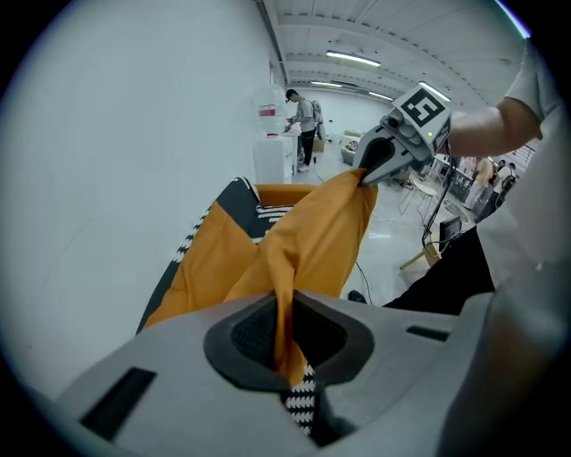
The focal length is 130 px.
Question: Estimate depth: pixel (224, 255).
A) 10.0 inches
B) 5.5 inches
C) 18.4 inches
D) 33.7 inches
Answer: C

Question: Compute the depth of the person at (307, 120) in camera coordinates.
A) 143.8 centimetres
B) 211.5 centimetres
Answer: B

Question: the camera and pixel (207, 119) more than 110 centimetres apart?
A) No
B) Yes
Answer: A

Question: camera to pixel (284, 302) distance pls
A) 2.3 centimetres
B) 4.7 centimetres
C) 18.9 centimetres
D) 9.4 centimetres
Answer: D

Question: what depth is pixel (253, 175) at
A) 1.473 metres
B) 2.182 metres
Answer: A

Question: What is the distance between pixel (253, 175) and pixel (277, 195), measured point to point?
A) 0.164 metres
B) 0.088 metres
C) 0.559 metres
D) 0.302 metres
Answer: C

